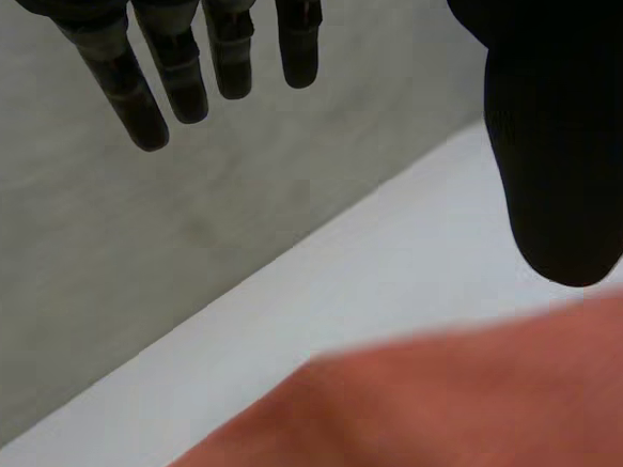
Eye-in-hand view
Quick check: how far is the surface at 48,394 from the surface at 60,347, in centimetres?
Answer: 6.0 centimetres
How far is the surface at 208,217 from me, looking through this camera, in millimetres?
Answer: About 628 millimetres.
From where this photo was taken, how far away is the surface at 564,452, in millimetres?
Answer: It's 191 millimetres away.
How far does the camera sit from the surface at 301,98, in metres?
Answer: Roughly 0.703 metres.
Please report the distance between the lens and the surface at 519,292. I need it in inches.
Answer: I'd estimate 12.0 inches.
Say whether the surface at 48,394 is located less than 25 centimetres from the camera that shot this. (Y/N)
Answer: N.
